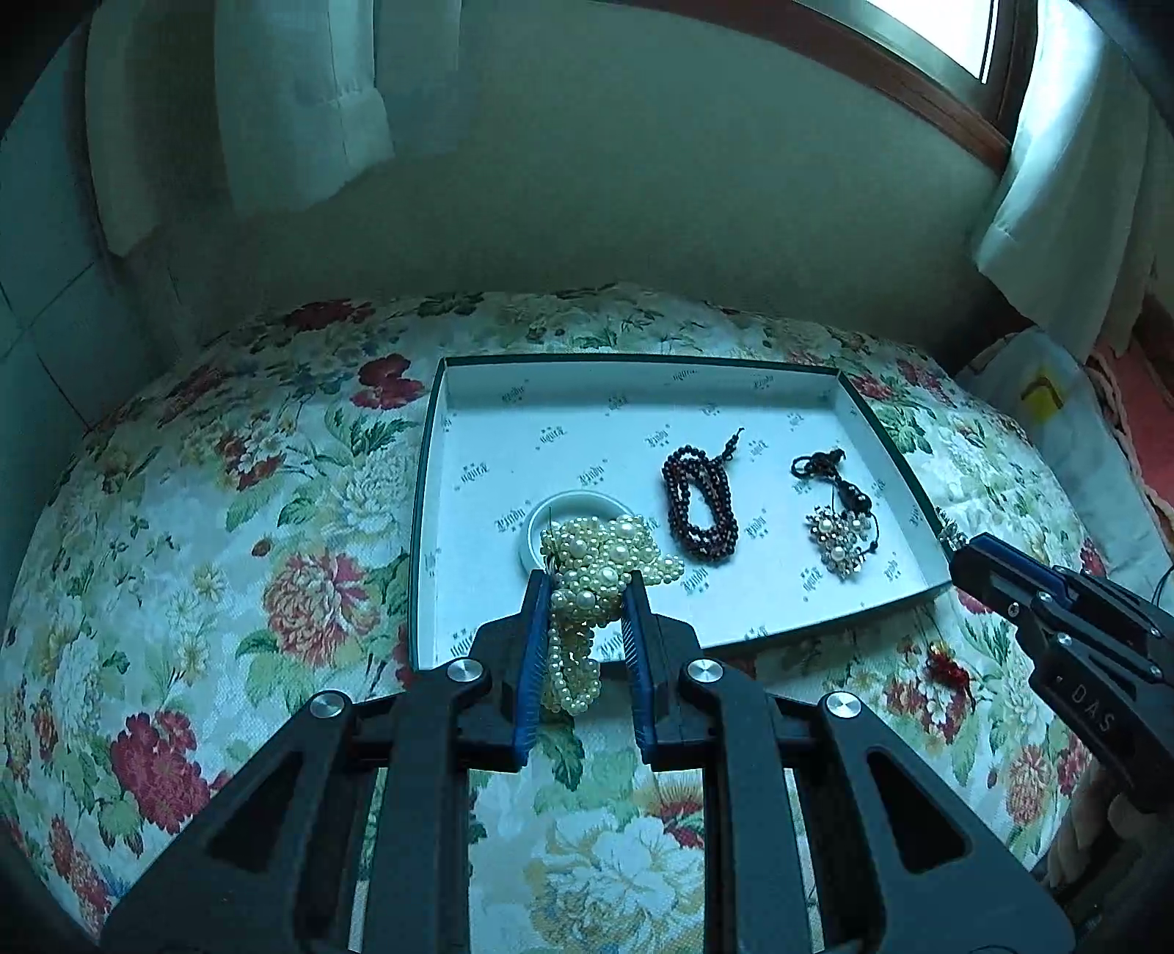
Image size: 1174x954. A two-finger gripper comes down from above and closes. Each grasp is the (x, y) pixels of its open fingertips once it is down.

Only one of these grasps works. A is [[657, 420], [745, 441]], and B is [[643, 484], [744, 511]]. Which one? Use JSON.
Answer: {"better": "B", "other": "slips"}

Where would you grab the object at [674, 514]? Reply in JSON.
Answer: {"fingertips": [[643, 478], [740, 500]]}

